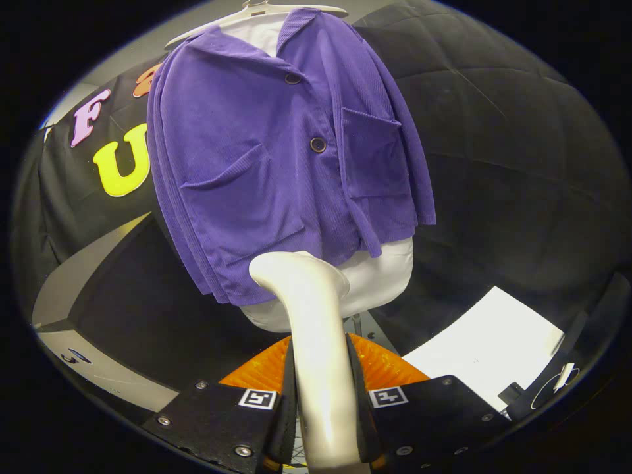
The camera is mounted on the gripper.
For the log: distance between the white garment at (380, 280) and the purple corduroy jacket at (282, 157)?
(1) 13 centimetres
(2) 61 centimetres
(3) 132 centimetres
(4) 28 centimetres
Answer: 4
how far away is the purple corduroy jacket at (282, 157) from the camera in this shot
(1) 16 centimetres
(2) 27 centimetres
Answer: 2
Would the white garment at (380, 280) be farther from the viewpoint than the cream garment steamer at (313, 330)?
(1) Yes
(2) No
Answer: 1
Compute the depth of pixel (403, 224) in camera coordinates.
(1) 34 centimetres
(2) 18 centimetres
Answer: 1
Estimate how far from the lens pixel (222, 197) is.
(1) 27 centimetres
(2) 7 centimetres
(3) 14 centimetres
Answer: 1
